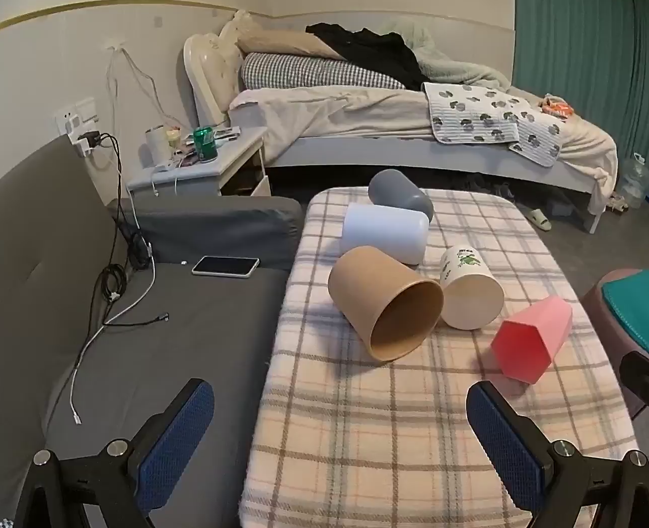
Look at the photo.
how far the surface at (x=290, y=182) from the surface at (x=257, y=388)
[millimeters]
~1316 mm
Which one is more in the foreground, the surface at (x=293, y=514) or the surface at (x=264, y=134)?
the surface at (x=293, y=514)
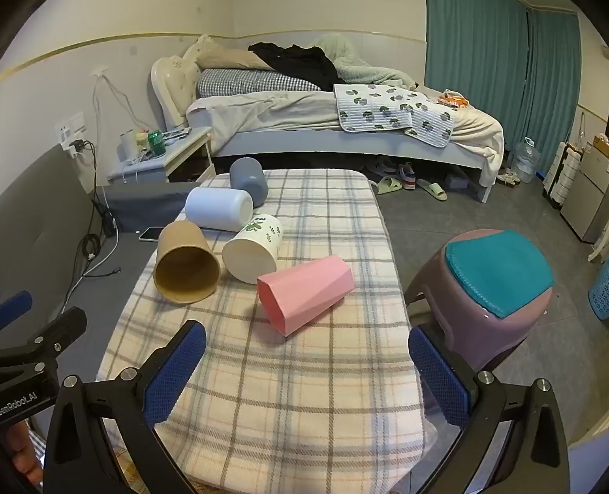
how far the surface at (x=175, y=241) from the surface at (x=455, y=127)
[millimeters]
~1450 mm
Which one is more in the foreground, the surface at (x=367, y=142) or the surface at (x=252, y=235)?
the surface at (x=252, y=235)
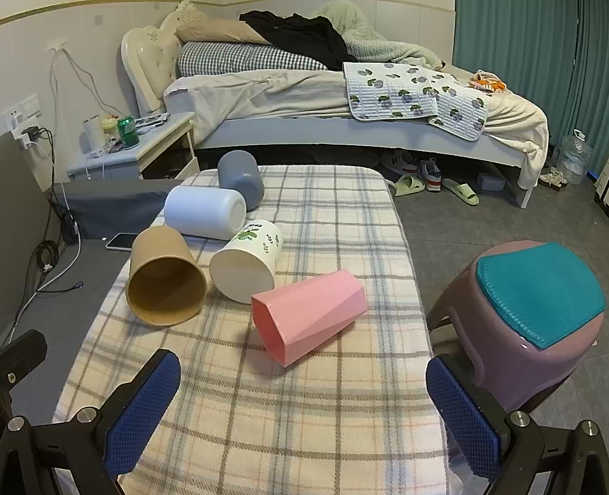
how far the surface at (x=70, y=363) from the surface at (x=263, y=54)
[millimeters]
~1465 mm
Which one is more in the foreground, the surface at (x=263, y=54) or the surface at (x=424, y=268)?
the surface at (x=424, y=268)
